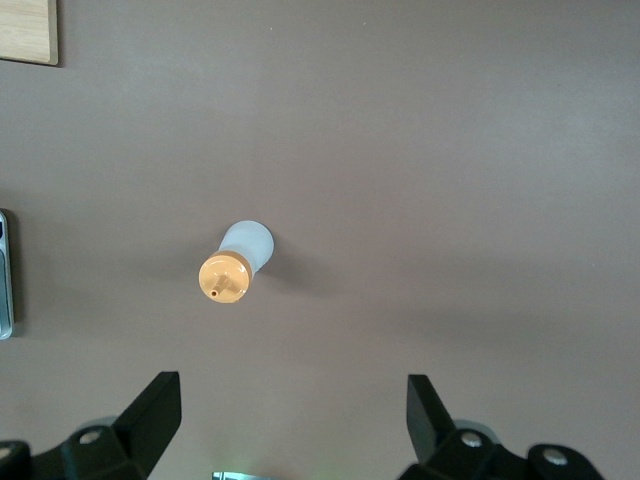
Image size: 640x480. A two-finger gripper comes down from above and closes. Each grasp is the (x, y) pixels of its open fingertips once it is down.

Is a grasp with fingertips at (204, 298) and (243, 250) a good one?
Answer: Yes

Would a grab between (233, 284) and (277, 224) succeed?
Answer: No

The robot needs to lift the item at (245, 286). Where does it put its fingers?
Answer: [[198, 300], [253, 251]]

